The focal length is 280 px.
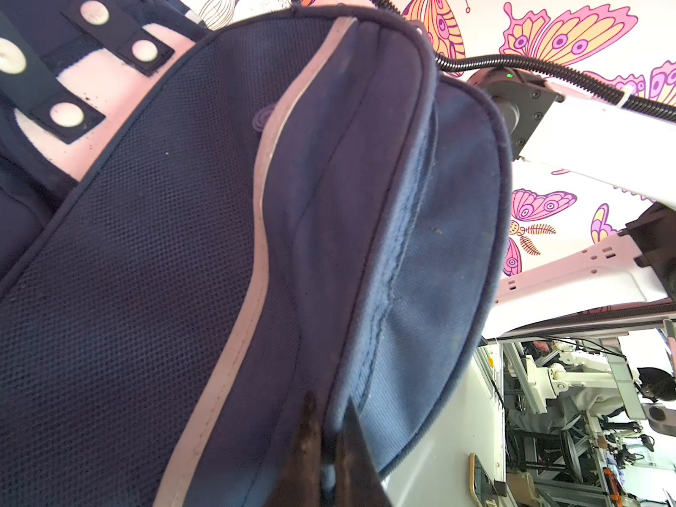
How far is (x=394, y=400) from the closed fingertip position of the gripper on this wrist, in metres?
0.025

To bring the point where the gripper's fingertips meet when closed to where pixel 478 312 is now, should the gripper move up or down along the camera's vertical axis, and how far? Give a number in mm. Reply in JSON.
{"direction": "up", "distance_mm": 30}

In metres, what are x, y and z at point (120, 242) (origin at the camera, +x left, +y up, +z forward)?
(0.089, 0.004, 0.113)

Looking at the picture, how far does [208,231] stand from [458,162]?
0.101m

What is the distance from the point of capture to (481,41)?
55.3 centimetres

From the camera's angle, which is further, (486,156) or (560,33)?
(560,33)

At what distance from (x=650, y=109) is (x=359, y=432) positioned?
0.348 m

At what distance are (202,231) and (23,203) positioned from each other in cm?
7.2

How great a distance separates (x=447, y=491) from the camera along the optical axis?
1.716ft

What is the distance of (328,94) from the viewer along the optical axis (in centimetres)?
10.9

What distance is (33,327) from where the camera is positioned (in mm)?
102

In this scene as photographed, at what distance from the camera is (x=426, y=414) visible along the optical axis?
0.347 feet

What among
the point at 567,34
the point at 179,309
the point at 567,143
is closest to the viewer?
the point at 179,309

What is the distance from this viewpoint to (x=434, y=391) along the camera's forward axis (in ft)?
0.346

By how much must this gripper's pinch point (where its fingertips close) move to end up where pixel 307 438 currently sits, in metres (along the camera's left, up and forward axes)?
(0.003, 0.004, -0.020)

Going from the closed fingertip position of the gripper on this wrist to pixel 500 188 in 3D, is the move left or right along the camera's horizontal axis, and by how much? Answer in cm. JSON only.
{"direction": "right", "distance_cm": 5.9}

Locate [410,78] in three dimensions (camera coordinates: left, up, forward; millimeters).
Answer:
(-22, 51, 89)

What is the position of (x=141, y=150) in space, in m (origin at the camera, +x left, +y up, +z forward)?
(0.088, 0.043, 0.124)

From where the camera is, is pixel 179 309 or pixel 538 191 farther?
pixel 538 191

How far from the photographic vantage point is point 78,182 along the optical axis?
0.115 metres

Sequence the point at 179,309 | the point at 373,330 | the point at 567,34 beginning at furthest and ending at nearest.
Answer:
the point at 567,34 → the point at 179,309 → the point at 373,330

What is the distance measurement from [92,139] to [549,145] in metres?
0.336

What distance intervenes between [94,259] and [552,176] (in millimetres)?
739

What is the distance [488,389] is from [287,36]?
37.71 inches

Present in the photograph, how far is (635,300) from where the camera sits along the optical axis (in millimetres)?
327

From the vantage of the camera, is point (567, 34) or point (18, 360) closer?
point (18, 360)

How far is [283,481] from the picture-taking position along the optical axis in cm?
6.5
